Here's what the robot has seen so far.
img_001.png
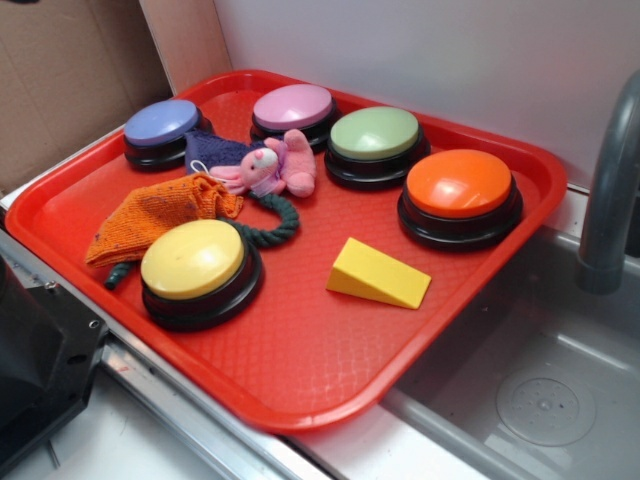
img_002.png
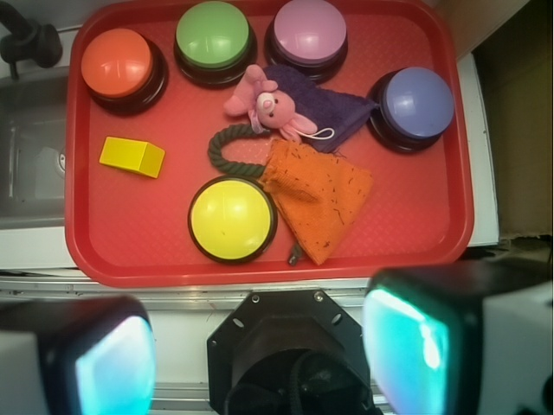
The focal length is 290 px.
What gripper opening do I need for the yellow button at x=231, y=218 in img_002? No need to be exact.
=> 8 centimeters
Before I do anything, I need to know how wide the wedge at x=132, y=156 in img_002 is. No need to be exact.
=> 3 centimeters
